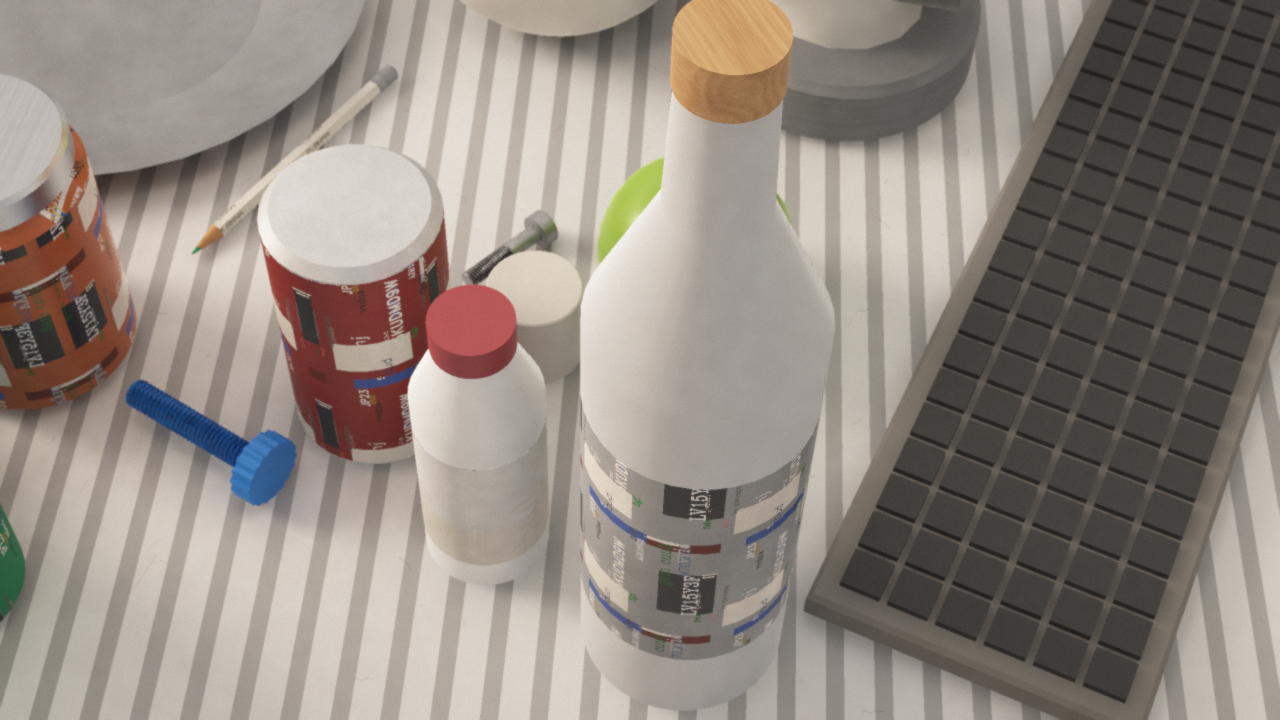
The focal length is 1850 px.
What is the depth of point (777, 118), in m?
0.475
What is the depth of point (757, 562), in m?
0.604
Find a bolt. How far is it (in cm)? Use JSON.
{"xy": [531, 235], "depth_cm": 79.9}
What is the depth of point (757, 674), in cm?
68.1
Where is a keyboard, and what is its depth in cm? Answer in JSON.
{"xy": [1085, 375], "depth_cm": 75.7}
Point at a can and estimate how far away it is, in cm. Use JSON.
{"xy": [354, 291], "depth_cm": 64.7}
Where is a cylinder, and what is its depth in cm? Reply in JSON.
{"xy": [544, 308], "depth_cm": 73.7}
